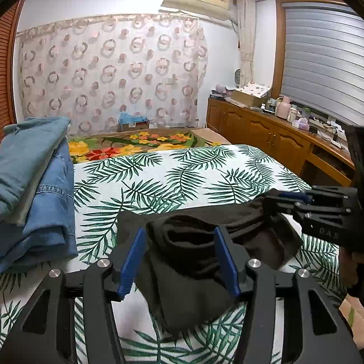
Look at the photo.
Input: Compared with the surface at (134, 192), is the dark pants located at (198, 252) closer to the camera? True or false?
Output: True
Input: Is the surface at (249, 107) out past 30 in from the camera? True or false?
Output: True
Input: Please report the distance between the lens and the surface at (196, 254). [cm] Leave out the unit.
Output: 14.9
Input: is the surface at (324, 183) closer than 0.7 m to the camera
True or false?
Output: False
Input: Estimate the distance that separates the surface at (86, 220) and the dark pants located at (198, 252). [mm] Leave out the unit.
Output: 164
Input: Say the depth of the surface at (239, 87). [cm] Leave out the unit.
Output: 184.0
